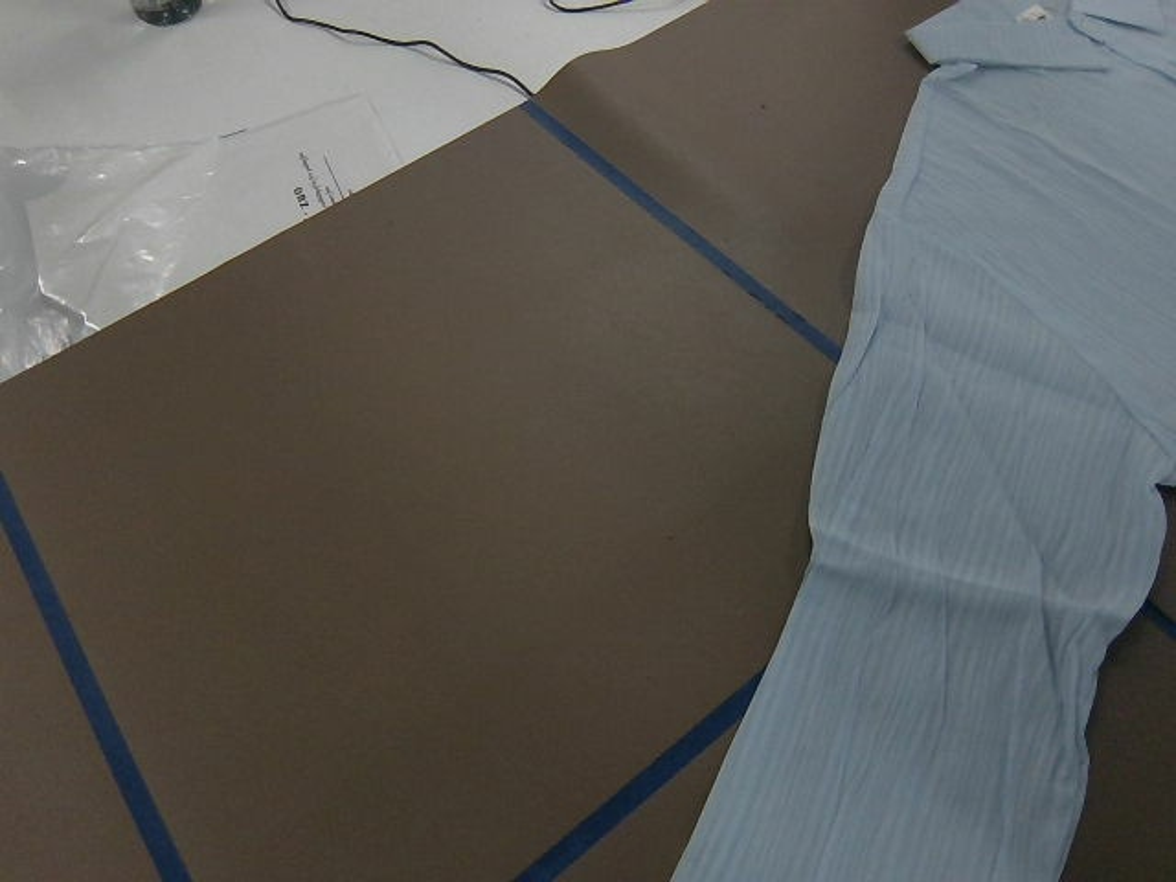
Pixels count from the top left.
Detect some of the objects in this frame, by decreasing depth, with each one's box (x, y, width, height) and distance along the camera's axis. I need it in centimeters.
- clear plastic bag: [0, 140, 219, 240]; 66.1 cm
- light blue shirt: [674, 0, 502, 882]; 44.0 cm

